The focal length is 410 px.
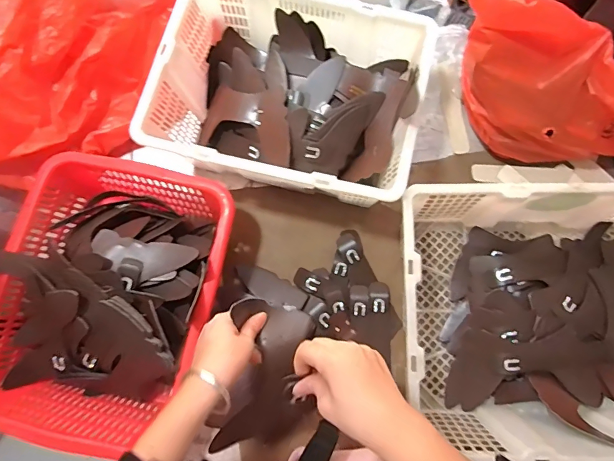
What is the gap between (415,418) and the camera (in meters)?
0.376

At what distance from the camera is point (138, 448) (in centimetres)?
40.5

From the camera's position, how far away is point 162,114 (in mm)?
613

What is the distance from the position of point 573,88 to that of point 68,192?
798mm

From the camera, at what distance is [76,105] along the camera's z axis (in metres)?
0.678

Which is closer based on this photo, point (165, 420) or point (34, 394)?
point (165, 420)

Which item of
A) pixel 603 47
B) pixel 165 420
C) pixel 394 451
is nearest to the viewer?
pixel 394 451

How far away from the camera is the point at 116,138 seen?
72.3 cm

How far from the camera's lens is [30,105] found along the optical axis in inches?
25.07

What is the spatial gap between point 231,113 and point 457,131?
1.330 ft

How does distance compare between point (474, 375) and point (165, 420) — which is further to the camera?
point (474, 375)

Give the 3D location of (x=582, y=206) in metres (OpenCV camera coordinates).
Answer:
(0.422, -0.037, 0.606)

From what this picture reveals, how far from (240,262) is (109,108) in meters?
0.358

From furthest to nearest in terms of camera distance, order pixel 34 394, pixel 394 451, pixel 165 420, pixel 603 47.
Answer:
pixel 34 394 > pixel 603 47 > pixel 165 420 > pixel 394 451

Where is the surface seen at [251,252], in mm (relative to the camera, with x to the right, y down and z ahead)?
(-94, 36, 713)

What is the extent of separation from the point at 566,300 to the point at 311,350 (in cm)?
44.5

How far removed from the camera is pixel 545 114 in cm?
60.6

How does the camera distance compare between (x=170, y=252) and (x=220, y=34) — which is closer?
(x=170, y=252)

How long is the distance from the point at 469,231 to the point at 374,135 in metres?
0.235

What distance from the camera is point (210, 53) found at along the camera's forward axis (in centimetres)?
70.5

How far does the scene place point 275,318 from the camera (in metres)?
0.537

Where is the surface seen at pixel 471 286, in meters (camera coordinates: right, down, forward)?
(0.273, 0.091, 0.672)

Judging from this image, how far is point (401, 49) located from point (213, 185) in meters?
0.381
